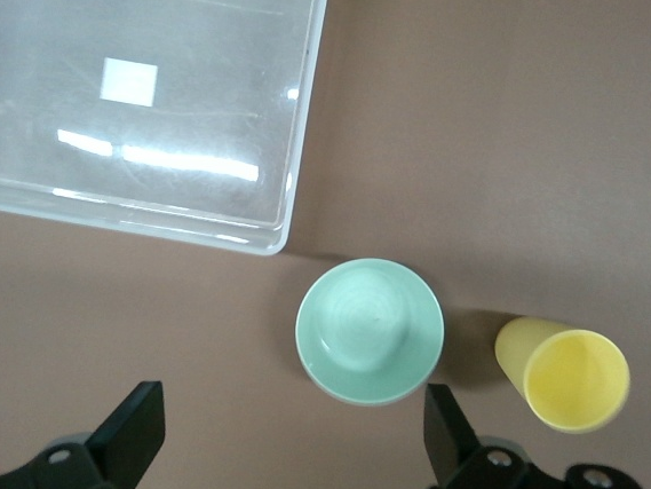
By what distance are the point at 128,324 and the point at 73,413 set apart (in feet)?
0.32

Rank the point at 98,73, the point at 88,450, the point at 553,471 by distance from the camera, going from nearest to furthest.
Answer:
the point at 88,450, the point at 98,73, the point at 553,471

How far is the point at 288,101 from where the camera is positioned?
0.38 meters

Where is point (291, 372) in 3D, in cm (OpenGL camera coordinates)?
(-3.1, -11.7, -40.4)

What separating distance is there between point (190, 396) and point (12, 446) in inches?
6.70

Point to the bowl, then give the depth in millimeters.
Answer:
(368, 329), 402 millimeters

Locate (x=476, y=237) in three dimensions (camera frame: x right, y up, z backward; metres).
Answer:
(0.135, 0.006, -0.398)

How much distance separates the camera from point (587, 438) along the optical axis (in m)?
0.41

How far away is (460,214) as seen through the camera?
396mm

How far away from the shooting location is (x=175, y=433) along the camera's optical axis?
404mm

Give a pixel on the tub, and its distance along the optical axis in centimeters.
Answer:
(215,88), 38.2 centimeters

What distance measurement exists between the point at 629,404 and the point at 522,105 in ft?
0.96

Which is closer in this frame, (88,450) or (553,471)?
(88,450)

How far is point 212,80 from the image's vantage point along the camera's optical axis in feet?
1.25

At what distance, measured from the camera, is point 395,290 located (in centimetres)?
39.9

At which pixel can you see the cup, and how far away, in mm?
[570, 375], 371 mm

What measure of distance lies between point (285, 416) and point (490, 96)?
34.0 cm

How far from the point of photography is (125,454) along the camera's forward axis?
122 millimetres

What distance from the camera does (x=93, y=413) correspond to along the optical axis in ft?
1.31

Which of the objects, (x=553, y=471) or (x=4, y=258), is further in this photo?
(x=553, y=471)
